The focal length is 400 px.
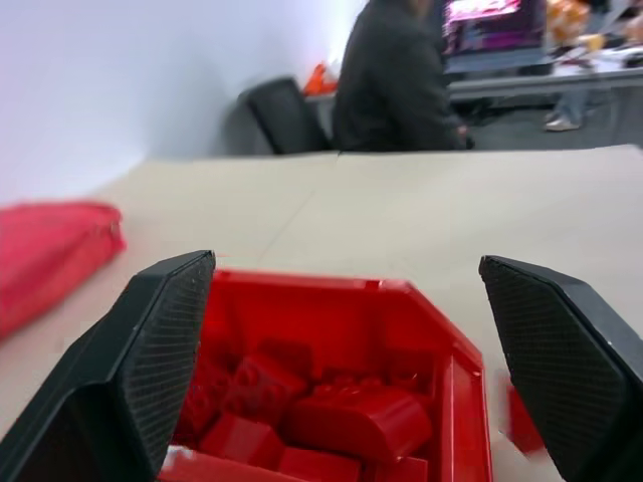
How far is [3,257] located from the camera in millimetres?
364

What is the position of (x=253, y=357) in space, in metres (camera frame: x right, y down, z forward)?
(-0.039, 0.066, 0.227)

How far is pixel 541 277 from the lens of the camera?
79 mm

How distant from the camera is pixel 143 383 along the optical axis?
6.3cm

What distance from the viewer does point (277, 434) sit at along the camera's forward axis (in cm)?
20.1

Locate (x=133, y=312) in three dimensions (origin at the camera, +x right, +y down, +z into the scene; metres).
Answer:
(-0.032, 0.012, 0.066)

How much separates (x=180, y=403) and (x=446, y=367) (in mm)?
159

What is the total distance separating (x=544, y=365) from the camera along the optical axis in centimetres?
7.5

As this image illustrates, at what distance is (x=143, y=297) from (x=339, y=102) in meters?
0.976

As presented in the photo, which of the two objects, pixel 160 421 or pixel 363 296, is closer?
pixel 160 421

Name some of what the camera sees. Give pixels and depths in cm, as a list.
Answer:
- person [396,75]: 84.7 cm

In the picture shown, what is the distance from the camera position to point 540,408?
0.076m

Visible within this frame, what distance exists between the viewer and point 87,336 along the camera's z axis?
0.206 feet

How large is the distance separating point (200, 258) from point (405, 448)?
13.1cm

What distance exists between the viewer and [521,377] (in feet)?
0.271

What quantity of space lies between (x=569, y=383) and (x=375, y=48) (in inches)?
35.71

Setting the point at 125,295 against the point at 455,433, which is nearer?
the point at 125,295

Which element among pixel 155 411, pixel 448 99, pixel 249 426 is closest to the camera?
pixel 155 411
